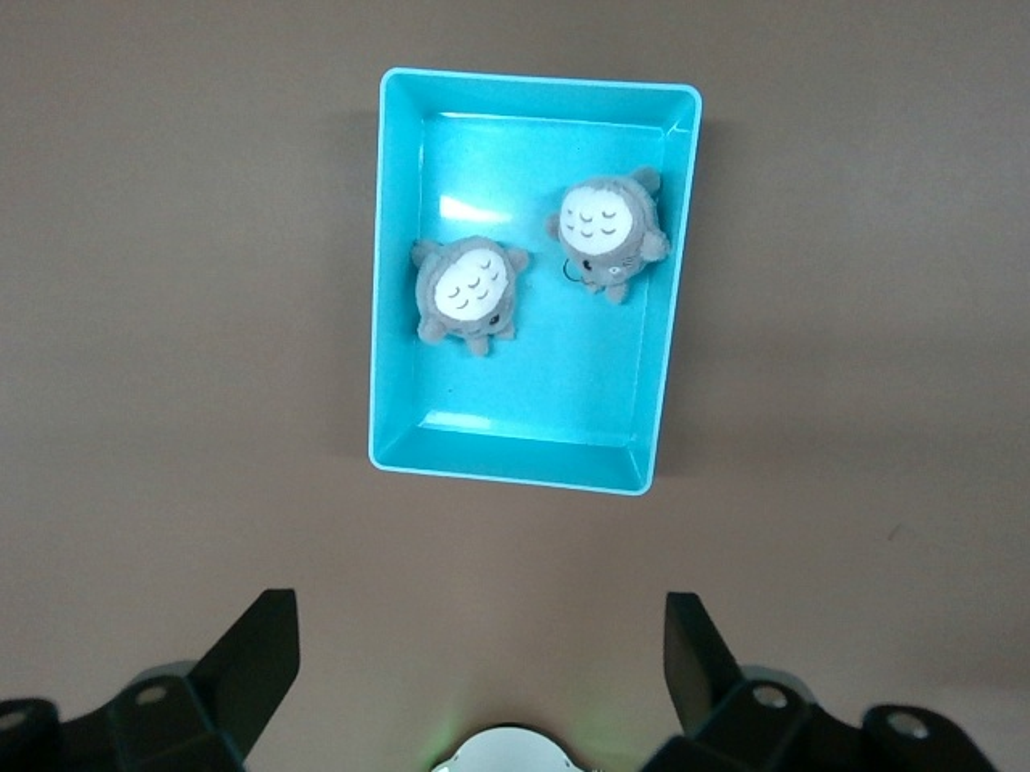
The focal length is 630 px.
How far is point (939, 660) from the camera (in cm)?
64.6
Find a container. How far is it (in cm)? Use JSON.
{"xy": [531, 386], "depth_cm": 61.4}
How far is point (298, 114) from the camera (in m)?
0.574
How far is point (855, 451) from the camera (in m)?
0.604
